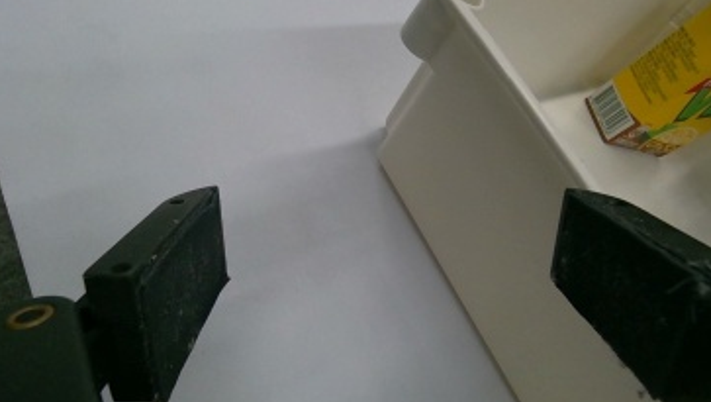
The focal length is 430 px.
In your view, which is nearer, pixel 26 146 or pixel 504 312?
pixel 26 146

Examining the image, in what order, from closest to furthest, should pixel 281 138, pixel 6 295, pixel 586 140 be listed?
pixel 281 138 → pixel 586 140 → pixel 6 295

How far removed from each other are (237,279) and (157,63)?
0.320 feet

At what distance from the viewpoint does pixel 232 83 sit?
7.33 inches

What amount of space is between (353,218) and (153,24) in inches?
4.77

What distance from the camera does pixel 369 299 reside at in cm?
16.7

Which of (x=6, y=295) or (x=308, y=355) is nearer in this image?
(x=308, y=355)

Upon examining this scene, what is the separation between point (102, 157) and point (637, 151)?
338mm

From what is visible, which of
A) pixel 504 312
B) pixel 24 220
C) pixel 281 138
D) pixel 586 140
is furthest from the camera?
pixel 586 140

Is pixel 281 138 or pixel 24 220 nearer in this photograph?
pixel 24 220

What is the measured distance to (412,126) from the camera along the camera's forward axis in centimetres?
17.2

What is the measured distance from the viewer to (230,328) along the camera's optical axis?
140 mm

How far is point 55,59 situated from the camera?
0.16 m

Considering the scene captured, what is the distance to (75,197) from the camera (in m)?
0.14

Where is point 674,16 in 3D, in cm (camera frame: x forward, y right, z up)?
(30.2, 22.4, 12.9)

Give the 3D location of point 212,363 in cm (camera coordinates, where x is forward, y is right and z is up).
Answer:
(13.3, -4.5, -5.2)

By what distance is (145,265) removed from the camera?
66 millimetres

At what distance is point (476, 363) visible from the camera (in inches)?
6.80

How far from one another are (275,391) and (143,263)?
0.09m

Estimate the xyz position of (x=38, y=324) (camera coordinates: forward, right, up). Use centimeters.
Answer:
(6.0, -4.6, -1.8)

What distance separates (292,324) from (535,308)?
85 millimetres

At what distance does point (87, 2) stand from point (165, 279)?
0.16m

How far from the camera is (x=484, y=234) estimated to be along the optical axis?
0.519 feet
